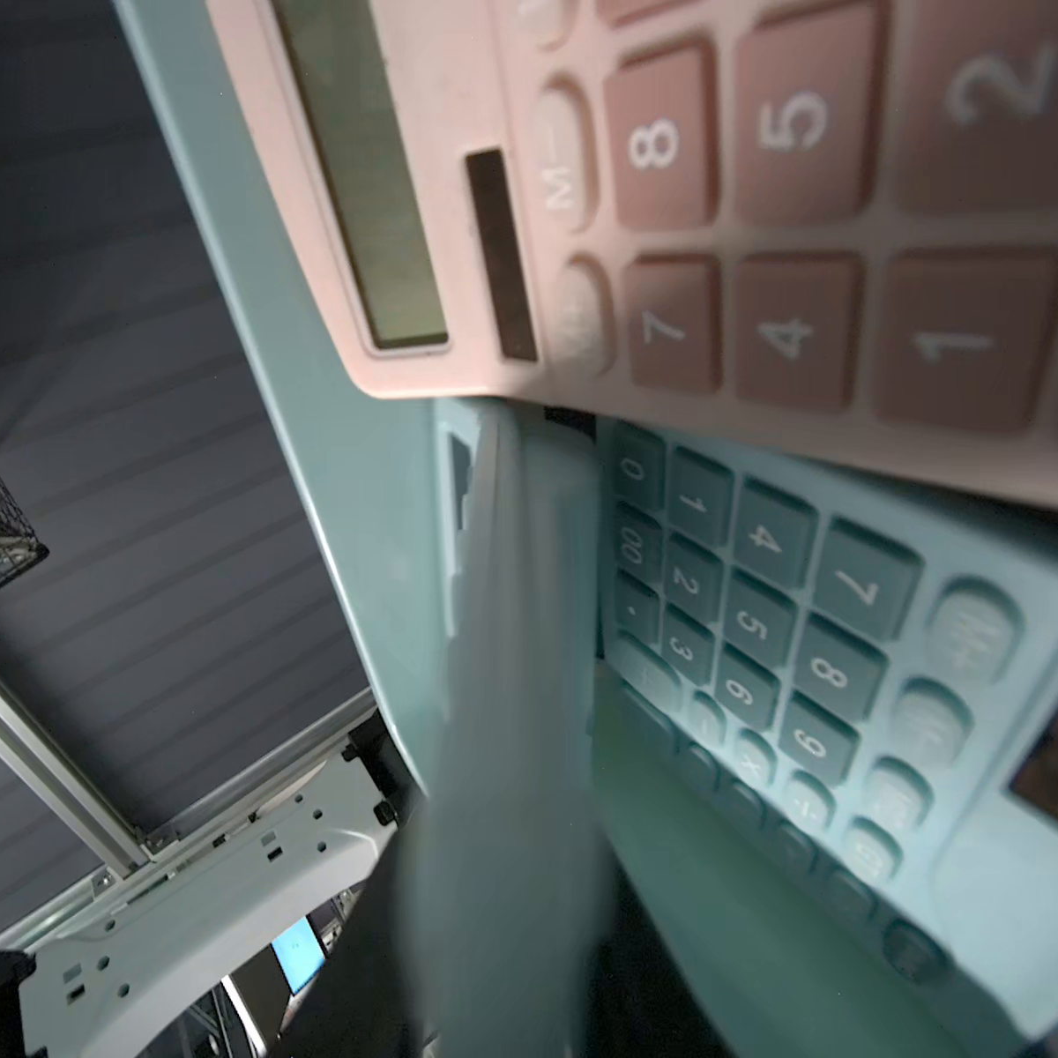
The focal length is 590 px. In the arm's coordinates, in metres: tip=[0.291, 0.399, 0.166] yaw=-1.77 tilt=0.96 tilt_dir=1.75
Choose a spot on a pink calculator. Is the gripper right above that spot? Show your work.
Pink calculator: at (965, 244)
Where the gripper would land: (769, 629)
Offset right in the picture: about 0.006 m
Offset up in the picture: about 0.080 m
Picture right, in the arm's axes = (cos(yaw), sin(yaw)) = (cos(-1.77), sin(-1.77)) = (-0.198, -0.980)
Picture up, in the arm's axes = (-sin(yaw), cos(yaw)) = (0.980, -0.198)
Move = offset right * picture right + offset up * picture up = 0.006 * (-0.198, -0.980) + 0.080 * (0.980, -0.198) = (0.077, -0.022) m
Target = tip + move = (0.291, 0.399) + (0.077, -0.022) = (0.368, 0.377) m
Distance to move = sqrt(0.077^2 + (-0.022)^2) = 0.080 m
Lined up (within 0.02 m)? 0.080 >= 0.02, so no
